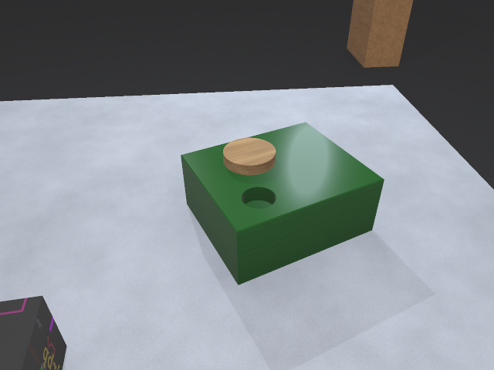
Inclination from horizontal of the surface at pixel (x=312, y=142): 0 degrees
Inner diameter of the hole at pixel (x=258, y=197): 0.8 inches
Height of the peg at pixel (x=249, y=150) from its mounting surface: 0.3 inches
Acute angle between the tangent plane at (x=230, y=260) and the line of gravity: 0 degrees
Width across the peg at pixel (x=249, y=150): 1.3 inches
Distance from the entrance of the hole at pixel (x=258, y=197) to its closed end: 0.4 inches
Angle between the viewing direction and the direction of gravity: 54 degrees
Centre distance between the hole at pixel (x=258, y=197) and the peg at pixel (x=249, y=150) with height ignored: 1.5 inches
